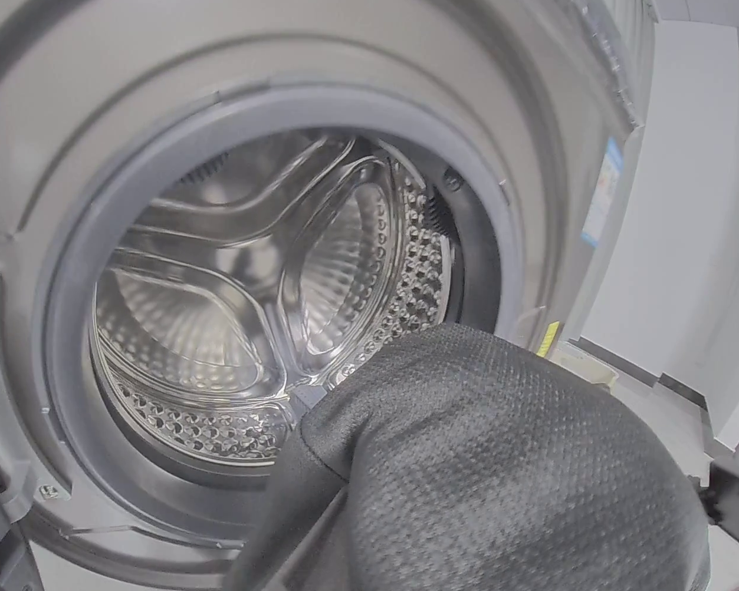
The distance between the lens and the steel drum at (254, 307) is 44.0 cm.
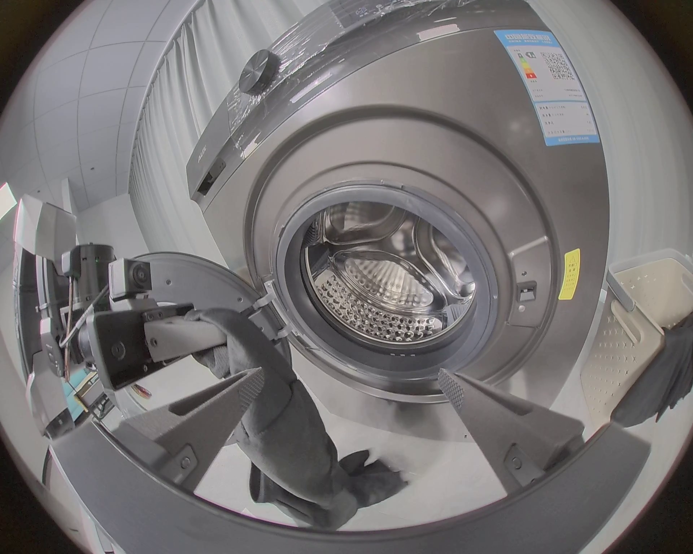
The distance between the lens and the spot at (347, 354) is 36.0 cm.
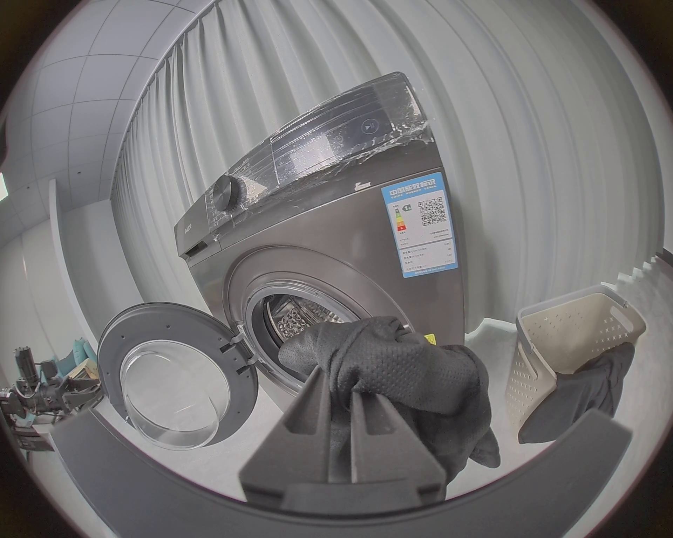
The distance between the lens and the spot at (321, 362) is 7.5 cm.
